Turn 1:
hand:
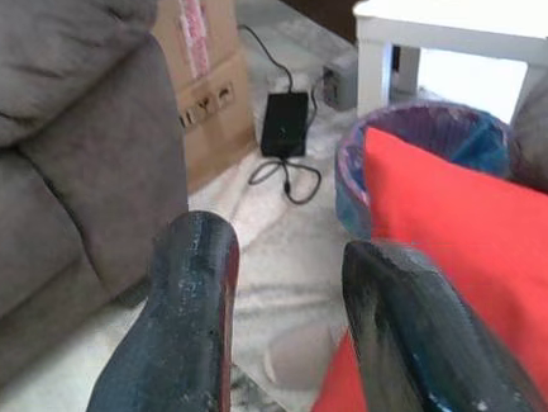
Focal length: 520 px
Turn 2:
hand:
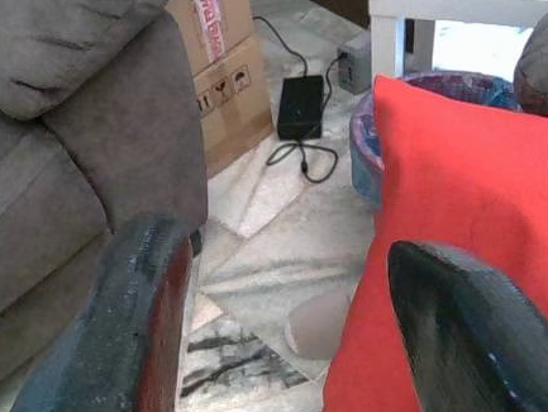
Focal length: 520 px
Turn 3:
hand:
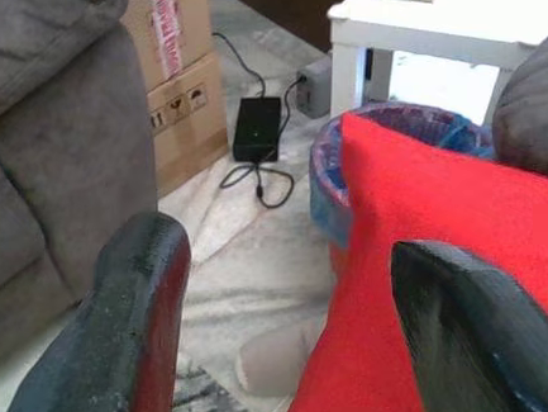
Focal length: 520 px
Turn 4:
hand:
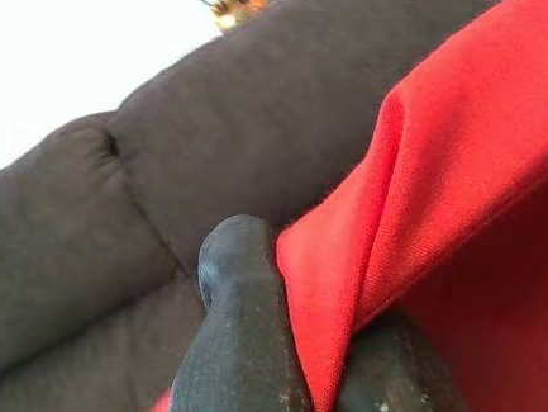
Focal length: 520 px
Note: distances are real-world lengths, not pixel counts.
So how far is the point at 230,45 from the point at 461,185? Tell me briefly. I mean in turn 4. Estimated: 49.3 cm.
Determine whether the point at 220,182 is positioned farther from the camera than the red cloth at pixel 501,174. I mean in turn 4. yes
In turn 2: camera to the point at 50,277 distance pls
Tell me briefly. About 71.3 cm from the camera.
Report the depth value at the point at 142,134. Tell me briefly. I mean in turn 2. Estimated at 71.9 cm.
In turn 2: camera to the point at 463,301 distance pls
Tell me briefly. Around 7.3 cm.
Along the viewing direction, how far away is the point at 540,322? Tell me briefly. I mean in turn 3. Roughly 6.9 cm.
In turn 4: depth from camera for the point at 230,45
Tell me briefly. 52.3 cm from the camera.
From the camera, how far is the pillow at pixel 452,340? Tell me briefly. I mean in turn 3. Roughly 7.6 cm from the viewpoint.
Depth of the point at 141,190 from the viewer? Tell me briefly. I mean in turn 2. It's about 75.8 cm away.
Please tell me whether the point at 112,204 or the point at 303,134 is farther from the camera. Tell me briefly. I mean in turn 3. The point at 303,134 is further.
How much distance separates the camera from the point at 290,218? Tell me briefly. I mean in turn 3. 100.2 cm or so.
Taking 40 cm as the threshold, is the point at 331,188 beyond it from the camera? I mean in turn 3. yes
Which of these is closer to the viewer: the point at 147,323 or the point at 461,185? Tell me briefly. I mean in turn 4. It looks like the point at 461,185 is nearer.
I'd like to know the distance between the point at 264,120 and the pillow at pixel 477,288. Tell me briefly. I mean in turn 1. roughly 92.0 cm
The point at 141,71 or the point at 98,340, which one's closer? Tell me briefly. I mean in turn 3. The point at 98,340 is the nearer one.
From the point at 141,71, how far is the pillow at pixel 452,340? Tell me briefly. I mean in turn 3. Straight line: 66.9 cm.
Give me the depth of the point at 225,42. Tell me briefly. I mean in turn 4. Looks like 52.9 cm.
